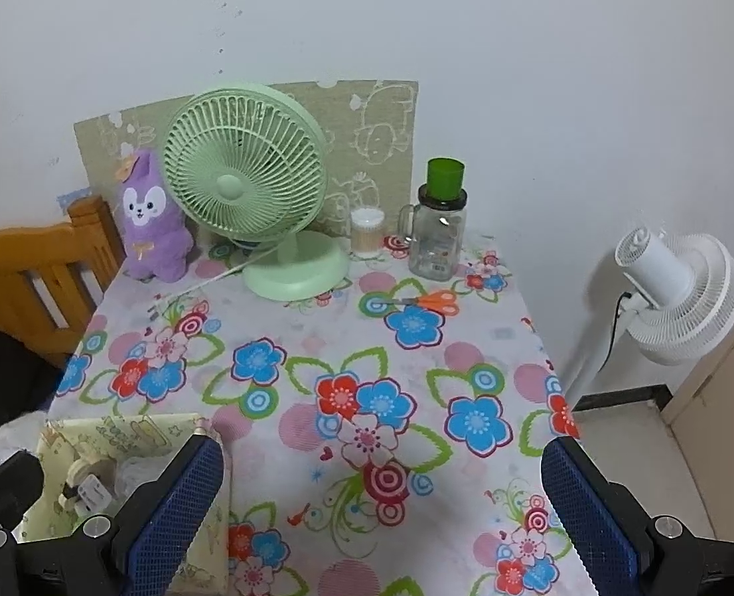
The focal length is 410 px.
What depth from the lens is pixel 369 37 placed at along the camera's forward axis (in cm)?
52.2

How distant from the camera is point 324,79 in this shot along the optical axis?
562 mm

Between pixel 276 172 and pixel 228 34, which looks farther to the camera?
pixel 228 34

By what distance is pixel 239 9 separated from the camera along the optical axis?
1.552 feet

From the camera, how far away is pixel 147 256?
0.613 metres

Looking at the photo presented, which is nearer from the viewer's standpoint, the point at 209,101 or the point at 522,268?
the point at 209,101

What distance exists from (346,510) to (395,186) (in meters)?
0.523

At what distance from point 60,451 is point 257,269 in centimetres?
40.3

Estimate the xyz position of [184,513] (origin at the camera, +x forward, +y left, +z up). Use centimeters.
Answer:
(7.6, 4.2, -4.7)

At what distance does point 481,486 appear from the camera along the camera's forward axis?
38.7cm

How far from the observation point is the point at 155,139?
0.592 metres

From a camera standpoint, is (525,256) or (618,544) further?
(525,256)

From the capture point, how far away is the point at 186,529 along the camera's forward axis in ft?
0.248

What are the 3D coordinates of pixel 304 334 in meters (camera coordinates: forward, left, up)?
(0.557, 0.085, -0.050)

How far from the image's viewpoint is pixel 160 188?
58.5 cm

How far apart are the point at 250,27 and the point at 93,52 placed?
276 millimetres

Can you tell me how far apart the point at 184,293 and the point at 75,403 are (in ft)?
0.834
